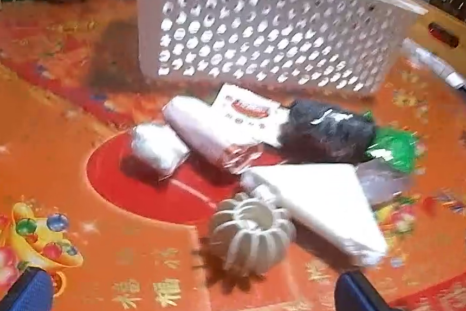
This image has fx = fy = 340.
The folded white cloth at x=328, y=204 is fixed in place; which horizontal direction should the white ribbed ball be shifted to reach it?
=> right
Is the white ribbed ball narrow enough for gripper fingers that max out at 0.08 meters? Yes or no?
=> yes
